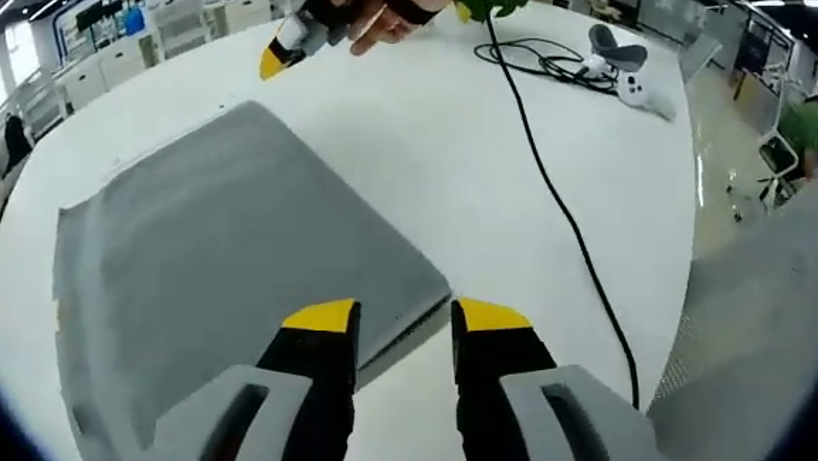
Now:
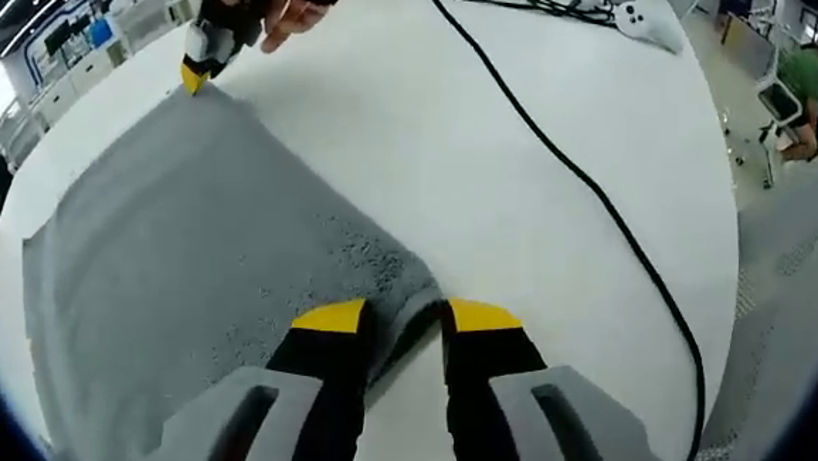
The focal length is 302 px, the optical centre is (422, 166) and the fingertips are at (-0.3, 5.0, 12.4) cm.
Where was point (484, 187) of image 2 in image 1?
[493, 225]
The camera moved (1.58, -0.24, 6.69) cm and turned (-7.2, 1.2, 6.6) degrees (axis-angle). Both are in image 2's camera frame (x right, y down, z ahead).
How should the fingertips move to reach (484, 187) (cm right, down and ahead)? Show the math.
In image 1: (493, 225)
Lens distortion: small
With the camera's turn undone = (493, 225) rotated by (7.2, -1.2, -6.6) degrees = (489, 178)
Shift in y = 178 - 187 = -9 px, too small to triangulate
Estimated depth ≈ 17.4 cm
Right of the camera = (x - centre x) · depth / focal length = (484 - 422) · 17.4 / 302 = 3.6 cm
Down from the camera = (y - centre y) · depth / focal length = (187 - 166) · 17.4 / 302 = 1.2 cm
From the fingertips = (right, down, depth) - fingertips = (3.6, 1.2, 17.4) - (-0.3, 5.0, 12.4) = (3.9, -3.8, 5.0) cm
Would closing now pinch that exact spot? no
